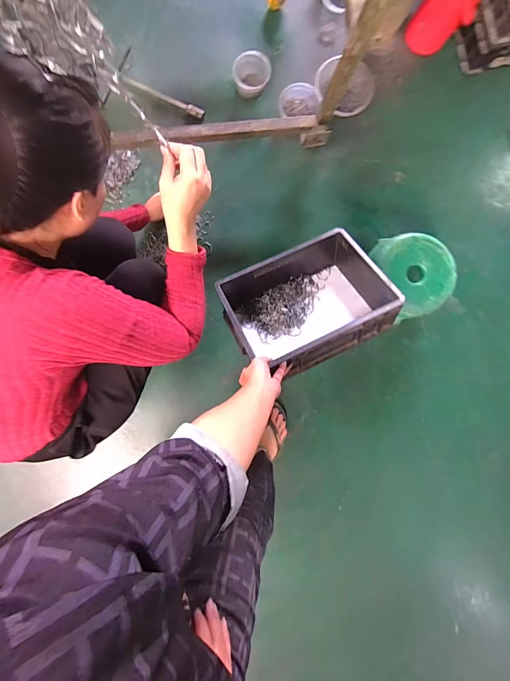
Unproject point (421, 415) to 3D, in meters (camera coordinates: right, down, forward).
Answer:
(0.519, 0.228, 1.104)

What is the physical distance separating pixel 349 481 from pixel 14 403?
965 mm

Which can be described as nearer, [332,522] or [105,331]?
[105,331]

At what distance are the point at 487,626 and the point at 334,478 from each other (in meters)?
0.949

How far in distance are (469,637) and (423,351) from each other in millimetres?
1015

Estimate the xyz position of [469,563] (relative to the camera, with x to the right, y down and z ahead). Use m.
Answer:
(0.704, 0.730, 1.199)

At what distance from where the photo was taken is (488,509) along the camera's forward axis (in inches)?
46.33

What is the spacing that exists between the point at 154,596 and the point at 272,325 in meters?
0.658

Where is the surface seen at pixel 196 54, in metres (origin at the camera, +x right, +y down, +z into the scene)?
(-0.188, -0.898, 0.997)

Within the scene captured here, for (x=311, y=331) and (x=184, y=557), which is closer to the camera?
(x=184, y=557)

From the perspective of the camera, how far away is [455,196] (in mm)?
1101

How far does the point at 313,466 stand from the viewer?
1065 millimetres

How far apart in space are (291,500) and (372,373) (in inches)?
18.05

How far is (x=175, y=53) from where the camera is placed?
991 millimetres

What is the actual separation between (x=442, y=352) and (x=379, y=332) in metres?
0.423

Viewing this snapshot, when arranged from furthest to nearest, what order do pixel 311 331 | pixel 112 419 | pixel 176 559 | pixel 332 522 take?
pixel 332 522 > pixel 311 331 > pixel 112 419 > pixel 176 559

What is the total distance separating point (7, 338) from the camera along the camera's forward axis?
387 mm

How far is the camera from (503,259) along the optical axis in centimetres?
111.2

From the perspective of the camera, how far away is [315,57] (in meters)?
1.006

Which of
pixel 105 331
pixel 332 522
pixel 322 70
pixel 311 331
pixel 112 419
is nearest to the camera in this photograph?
pixel 105 331

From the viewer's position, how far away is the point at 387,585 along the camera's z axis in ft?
3.865

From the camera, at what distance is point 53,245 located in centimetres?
46.3

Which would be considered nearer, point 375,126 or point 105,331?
point 105,331
